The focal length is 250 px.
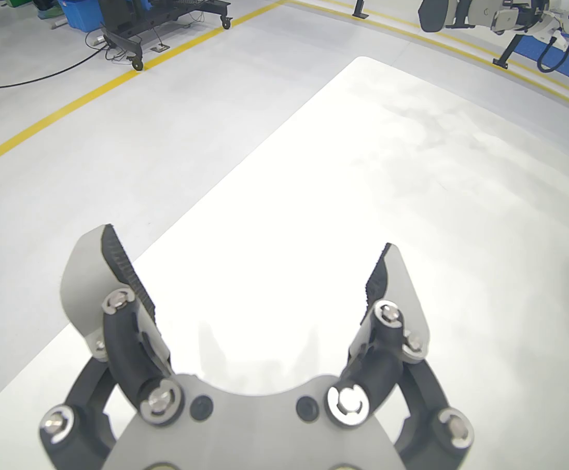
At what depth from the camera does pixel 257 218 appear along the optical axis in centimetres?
34.7

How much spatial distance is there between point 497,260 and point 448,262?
0.274ft

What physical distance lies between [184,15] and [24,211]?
236.2 centimetres

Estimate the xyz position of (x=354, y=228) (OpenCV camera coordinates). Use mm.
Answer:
(100, -10, 367)

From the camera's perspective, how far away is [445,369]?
0.28 m

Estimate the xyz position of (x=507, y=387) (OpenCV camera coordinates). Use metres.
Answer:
(0.255, 0.173, 0.285)

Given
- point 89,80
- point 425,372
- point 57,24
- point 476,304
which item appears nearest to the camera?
point 425,372

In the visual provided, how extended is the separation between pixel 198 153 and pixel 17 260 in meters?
0.92

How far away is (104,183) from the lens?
3.576 ft

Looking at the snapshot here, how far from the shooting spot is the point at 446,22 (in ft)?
1.23

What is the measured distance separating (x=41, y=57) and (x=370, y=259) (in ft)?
9.21

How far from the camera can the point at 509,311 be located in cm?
33.9

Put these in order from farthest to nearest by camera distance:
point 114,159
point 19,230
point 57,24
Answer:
point 57,24 → point 114,159 → point 19,230

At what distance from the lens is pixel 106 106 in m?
1.38

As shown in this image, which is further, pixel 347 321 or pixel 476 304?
pixel 476 304

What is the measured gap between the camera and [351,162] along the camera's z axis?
438 millimetres

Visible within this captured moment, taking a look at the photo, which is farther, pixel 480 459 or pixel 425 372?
pixel 480 459

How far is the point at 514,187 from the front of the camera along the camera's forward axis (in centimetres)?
47.6

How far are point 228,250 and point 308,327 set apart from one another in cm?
13.4

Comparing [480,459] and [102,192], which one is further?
[102,192]

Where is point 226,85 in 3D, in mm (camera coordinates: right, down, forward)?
(-389, -1013, 1621)

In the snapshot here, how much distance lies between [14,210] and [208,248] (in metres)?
1.30

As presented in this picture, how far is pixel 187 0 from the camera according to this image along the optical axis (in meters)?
1.88
